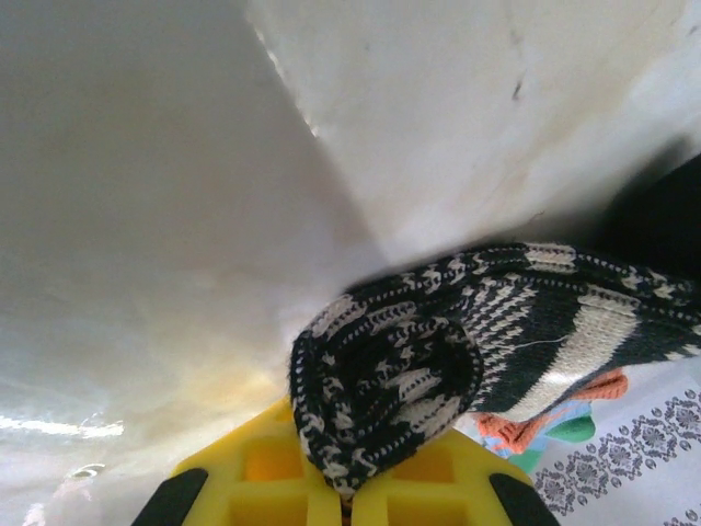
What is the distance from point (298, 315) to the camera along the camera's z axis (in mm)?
77

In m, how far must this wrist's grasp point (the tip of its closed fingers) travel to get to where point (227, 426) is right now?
0.030

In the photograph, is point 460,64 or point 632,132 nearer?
point 460,64

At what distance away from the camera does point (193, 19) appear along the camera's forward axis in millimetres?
35

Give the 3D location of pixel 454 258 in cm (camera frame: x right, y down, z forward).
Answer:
(2.1, -0.2, 8.1)

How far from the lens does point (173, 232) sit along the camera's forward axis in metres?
0.051

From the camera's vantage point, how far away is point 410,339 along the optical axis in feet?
0.258

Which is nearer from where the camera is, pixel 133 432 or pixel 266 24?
pixel 266 24

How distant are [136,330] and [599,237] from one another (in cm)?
10.7

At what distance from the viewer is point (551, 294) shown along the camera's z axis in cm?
8.5

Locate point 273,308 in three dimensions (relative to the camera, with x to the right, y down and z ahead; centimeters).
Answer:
(-1.2, 0.7, 7.2)

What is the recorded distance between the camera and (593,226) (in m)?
0.102

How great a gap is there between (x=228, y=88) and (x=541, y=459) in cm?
84.1

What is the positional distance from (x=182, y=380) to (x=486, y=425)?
19.0 centimetres

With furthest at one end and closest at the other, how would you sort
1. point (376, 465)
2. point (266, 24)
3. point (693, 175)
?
point (693, 175) > point (376, 465) > point (266, 24)

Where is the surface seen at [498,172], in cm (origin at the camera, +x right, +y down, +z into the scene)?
(2.5, -1.5, 6.8)

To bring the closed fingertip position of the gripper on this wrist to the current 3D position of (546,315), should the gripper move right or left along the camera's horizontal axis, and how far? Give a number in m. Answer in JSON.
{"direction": "right", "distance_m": 0.041}

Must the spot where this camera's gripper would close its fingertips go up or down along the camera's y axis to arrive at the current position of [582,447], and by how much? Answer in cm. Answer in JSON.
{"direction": "down", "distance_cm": 26.8}

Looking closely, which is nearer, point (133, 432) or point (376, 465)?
point (376, 465)

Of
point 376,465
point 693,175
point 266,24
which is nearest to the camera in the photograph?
point 266,24

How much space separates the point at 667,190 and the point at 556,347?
40 mm

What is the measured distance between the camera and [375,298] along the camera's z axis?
0.250 feet

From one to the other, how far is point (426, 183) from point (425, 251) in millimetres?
18

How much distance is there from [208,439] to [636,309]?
9.9 centimetres

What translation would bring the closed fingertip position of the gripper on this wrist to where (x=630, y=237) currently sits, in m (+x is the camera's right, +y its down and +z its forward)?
(0.064, -0.041, 0.003)

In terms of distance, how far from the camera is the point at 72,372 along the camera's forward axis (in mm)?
63

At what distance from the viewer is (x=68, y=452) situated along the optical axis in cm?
8.0
